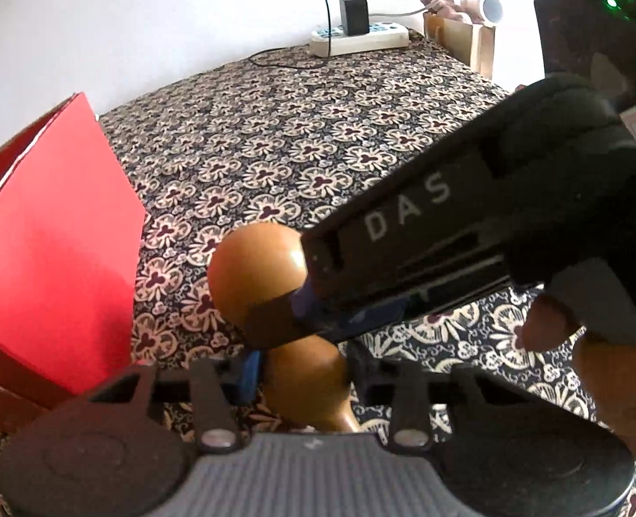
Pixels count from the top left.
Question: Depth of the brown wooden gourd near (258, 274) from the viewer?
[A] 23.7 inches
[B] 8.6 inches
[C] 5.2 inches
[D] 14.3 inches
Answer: C

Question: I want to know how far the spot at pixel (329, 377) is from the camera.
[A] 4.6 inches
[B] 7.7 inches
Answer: A

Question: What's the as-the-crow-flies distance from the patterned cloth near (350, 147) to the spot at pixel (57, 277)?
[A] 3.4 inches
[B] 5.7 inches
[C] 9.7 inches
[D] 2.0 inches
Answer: C

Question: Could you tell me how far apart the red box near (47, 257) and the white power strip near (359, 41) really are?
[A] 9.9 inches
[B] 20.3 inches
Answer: B

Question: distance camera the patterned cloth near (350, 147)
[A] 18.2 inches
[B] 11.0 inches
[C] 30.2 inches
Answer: B

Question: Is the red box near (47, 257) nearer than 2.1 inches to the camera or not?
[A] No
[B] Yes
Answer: A

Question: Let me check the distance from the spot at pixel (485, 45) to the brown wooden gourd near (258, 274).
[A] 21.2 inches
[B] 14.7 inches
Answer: A

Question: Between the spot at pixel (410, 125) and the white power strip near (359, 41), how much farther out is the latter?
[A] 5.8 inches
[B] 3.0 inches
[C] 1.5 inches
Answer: A

